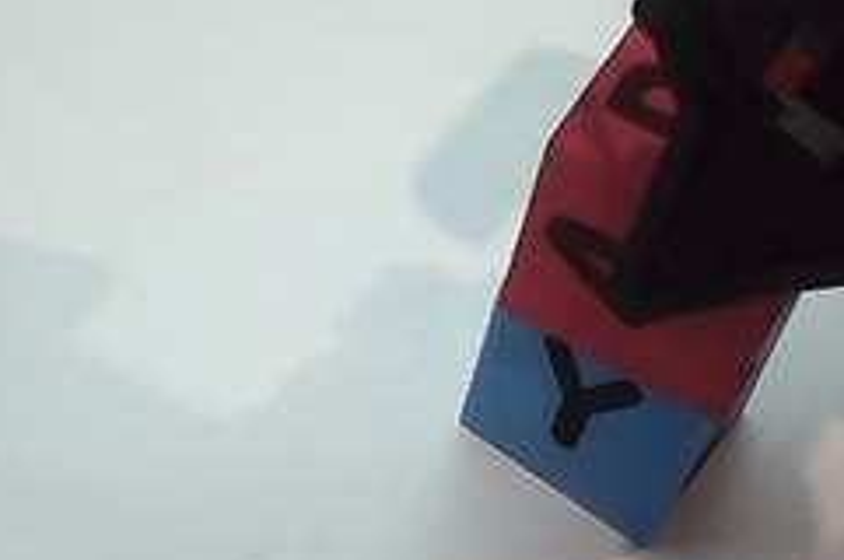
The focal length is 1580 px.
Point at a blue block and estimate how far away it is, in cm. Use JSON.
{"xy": [583, 428], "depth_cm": 34.1}
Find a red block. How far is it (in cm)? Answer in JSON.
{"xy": [702, 358], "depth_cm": 30.9}
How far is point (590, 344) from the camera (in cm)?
32.4
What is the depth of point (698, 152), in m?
0.272
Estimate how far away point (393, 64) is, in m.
0.456
